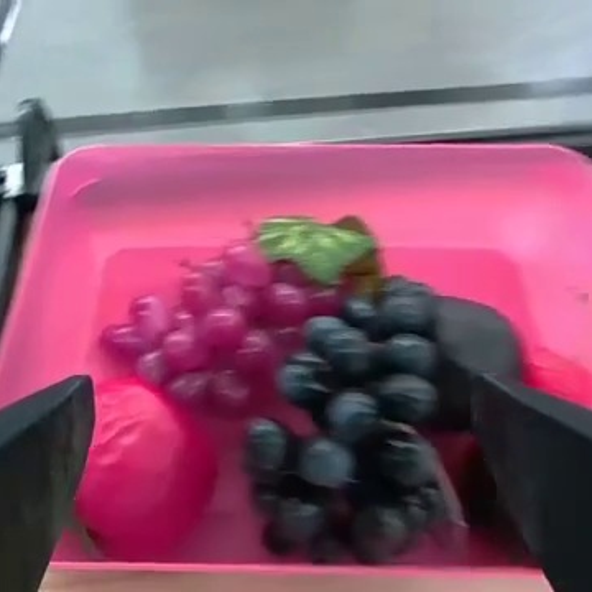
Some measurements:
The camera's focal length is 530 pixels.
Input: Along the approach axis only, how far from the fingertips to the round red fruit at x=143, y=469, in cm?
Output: 6.0 cm
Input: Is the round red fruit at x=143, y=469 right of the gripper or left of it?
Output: Left
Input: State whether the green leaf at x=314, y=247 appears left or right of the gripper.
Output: Right
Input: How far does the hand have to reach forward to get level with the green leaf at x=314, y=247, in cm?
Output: 13.6 cm
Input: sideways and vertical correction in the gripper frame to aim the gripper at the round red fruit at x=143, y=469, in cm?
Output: 4.4 cm left / 6.5 cm down
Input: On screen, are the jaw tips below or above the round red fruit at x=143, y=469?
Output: Above
